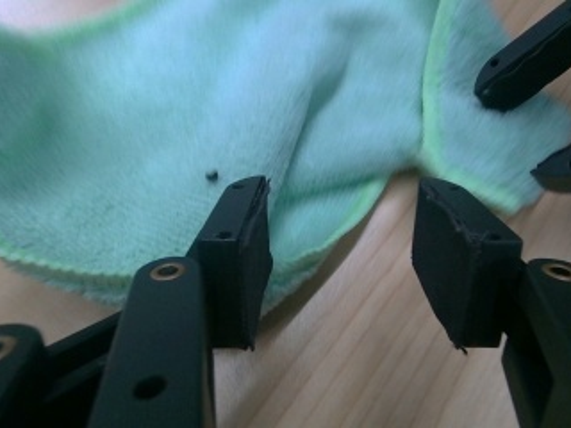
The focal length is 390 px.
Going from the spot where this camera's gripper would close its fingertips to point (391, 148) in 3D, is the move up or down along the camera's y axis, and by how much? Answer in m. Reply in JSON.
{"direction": "up", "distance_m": 0.019}

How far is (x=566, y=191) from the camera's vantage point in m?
0.118

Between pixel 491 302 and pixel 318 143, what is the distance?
7.9 centimetres

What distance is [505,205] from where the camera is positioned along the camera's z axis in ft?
0.419

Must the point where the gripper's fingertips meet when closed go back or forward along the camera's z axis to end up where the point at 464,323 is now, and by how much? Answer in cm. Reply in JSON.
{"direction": "back", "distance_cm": 3.7}

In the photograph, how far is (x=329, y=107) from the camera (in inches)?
5.54

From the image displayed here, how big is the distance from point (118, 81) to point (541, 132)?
16.2cm

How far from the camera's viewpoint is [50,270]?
0.324 ft

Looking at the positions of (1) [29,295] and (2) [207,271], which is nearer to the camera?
(2) [207,271]

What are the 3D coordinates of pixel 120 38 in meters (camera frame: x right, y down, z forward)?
(-0.062, -0.067, 0.153)

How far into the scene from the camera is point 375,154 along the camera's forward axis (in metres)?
0.133

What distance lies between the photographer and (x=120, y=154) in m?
0.124

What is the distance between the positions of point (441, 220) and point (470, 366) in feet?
0.212

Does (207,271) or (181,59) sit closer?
(207,271)

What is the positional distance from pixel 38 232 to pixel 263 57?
0.306 ft

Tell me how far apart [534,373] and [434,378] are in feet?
0.191

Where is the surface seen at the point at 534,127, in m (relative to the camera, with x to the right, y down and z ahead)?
(0.101, -0.035, 0.148)

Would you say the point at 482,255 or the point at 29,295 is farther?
the point at 29,295

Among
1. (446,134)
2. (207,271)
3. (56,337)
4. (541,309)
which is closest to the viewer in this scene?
(541,309)

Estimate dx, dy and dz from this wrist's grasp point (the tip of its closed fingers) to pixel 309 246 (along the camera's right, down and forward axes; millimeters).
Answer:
(-6, 15, 12)

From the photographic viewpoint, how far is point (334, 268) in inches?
5.08

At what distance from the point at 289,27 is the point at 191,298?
127 millimetres

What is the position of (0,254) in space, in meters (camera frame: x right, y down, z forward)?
(-0.067, 0.010, 0.098)

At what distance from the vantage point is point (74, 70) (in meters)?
0.139

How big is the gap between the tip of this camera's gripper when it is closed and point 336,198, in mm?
21

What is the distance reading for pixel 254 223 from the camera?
86 mm

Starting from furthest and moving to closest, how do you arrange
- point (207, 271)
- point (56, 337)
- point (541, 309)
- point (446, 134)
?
point (446, 134), point (56, 337), point (207, 271), point (541, 309)
